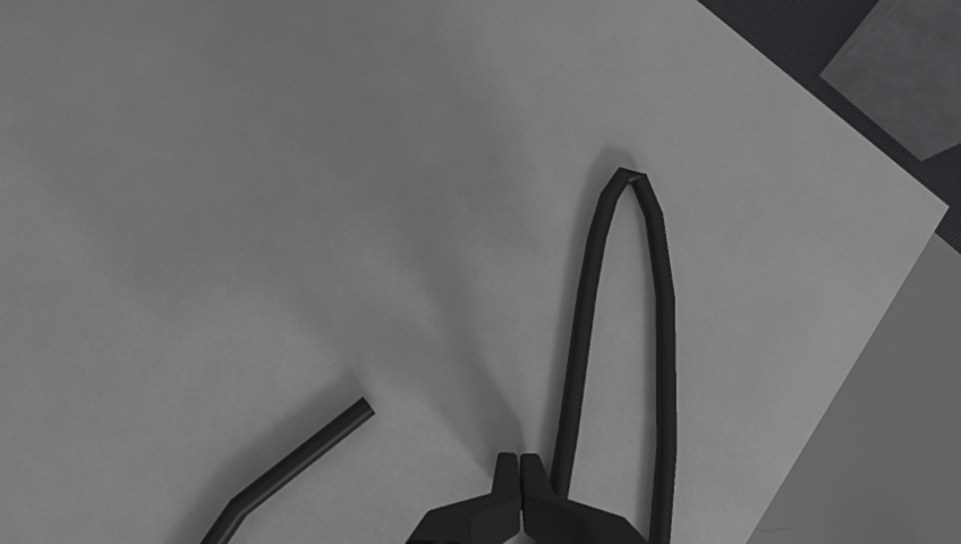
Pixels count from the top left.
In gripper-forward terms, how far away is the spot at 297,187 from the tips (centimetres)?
It's 2.1 centimetres.
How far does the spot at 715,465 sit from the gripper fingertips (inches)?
I'd put it at 2.4 inches.
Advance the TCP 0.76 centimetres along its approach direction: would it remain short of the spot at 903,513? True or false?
True.
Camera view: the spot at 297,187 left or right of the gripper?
Left, I think.
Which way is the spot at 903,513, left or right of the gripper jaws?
Right, I think.
